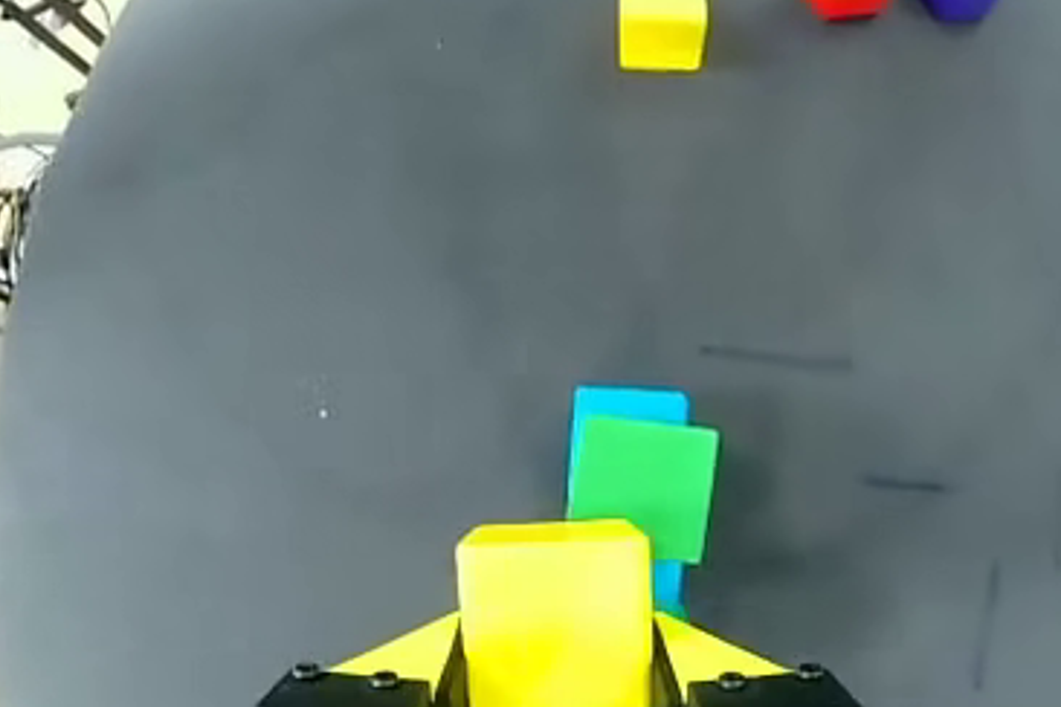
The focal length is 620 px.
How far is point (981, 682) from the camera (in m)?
0.17
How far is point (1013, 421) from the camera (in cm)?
18.0
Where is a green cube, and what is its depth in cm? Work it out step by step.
Pixel: (642, 470)
Edges: (571, 477), (709, 497)
Size in pixels = sqrt((709 - 571)^2 + (497 - 477)^2) = 139 px
Real size ≈ 3.0 cm
Depth = focal length * real size / size in pixels = 620 * 3.0 / 139 = 13.4 cm
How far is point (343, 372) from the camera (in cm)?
19.8
